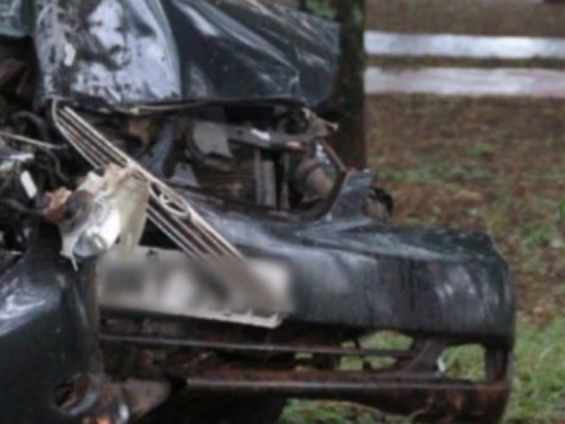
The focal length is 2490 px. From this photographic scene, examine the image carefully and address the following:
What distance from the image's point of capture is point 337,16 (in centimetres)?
1209

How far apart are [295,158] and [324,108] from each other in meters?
0.29

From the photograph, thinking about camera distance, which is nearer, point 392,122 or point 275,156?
point 275,156

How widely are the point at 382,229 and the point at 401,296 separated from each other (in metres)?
0.26

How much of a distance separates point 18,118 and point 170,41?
0.53 m

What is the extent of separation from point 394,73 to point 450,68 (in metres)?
0.86

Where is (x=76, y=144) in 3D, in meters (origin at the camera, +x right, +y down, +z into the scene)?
(-0.51, -0.17, 6.17)

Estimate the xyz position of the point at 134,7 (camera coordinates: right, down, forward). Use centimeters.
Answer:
(-40, -55, 664)

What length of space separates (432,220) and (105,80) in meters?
5.48

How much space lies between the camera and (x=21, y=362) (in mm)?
5680

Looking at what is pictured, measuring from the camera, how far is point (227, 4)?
278 inches

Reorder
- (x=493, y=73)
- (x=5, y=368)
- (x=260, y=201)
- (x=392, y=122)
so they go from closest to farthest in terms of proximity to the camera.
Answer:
1. (x=5, y=368)
2. (x=260, y=201)
3. (x=392, y=122)
4. (x=493, y=73)

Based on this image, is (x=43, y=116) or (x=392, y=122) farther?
(x=392, y=122)

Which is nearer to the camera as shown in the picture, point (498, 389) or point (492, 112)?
point (498, 389)

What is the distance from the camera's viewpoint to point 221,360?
6337 mm

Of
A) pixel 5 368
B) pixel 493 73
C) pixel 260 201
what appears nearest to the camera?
pixel 5 368

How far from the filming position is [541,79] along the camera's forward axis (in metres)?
19.3

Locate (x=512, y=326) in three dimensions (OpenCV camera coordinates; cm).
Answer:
(60, 30, 653)

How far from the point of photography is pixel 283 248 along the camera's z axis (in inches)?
243

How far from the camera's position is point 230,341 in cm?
625

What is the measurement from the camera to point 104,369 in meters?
6.09

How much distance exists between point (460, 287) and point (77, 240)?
44.1 inches

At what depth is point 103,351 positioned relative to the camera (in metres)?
6.15
